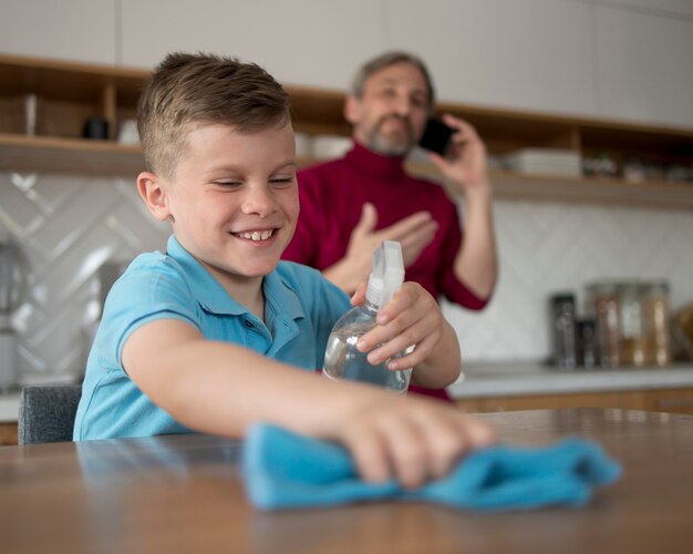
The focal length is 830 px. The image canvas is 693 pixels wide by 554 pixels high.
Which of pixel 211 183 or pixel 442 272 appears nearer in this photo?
pixel 211 183

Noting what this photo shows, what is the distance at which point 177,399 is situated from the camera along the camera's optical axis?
1.98 feet

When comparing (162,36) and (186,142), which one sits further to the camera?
(162,36)

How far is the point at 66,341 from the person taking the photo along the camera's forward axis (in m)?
2.53

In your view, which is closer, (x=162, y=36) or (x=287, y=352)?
(x=287, y=352)

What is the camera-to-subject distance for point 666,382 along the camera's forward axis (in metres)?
2.77

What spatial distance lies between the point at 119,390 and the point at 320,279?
0.42m

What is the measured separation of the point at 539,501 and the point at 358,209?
1759 millimetres

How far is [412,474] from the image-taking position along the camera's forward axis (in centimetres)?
40

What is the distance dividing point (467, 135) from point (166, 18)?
0.96m

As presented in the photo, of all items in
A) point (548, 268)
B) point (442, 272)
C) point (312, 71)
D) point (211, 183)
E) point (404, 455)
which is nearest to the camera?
point (404, 455)

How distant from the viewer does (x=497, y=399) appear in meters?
2.43

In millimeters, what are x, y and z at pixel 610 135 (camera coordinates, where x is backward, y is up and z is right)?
(-3309, 560, 1048)

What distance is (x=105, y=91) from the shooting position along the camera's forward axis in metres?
2.43

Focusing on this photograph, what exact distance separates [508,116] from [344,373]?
88.2 inches

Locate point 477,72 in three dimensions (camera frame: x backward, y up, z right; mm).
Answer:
(-2928, 717, 461)

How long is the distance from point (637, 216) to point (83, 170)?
7.33 ft

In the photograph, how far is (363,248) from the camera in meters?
1.72

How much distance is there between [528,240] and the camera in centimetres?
326

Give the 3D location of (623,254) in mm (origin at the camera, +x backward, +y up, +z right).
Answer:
(-3457, 94, 1150)

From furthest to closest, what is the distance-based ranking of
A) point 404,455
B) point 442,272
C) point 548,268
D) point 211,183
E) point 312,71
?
point 548,268 > point 312,71 > point 442,272 > point 211,183 > point 404,455

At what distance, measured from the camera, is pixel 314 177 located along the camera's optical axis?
2.15 m

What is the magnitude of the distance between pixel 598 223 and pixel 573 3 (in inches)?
34.3
